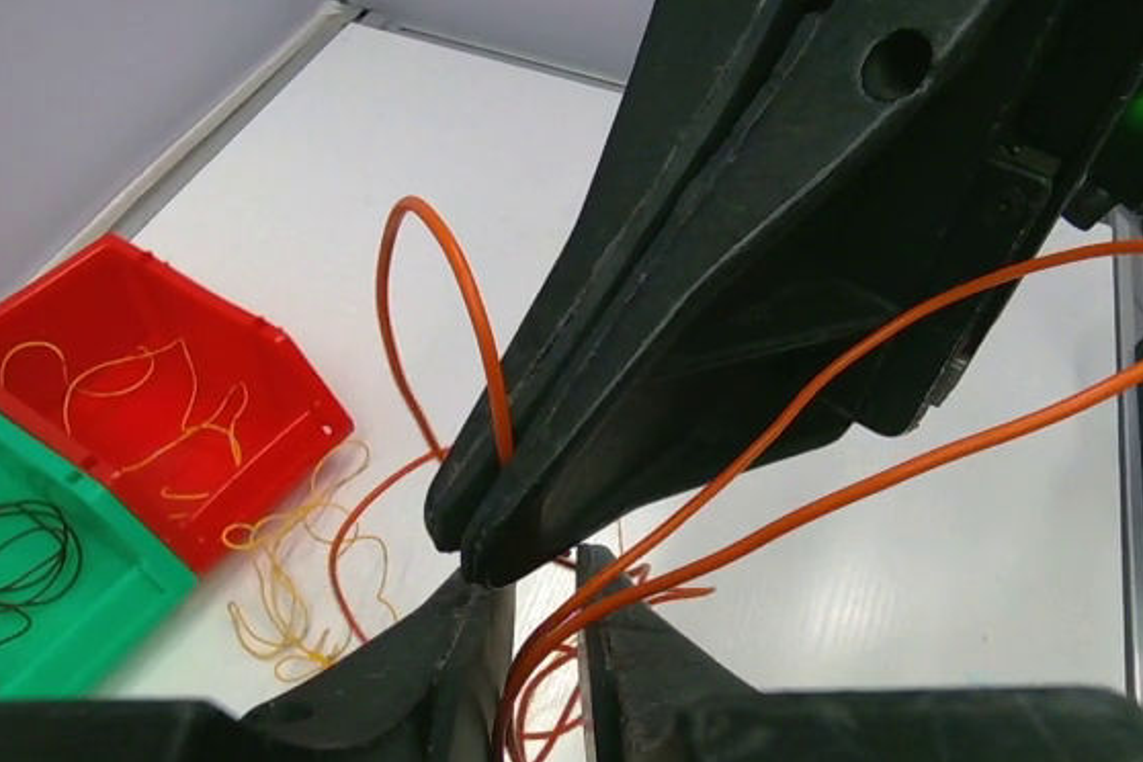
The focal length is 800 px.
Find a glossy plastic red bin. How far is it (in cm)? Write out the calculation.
Position in the image: (111, 304)
Edges: (29, 285), (287, 490)
Size in the image = √((287 − 29)² + (490 − 285)²) = 330 px
Physical size ≈ 18.4 cm
Depth = focal length × physical size ÷ size in the image = 800 × 18.4 ÷ 330 = 44.6 cm
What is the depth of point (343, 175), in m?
0.63
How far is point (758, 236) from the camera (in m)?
0.10
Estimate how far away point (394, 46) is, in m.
0.74
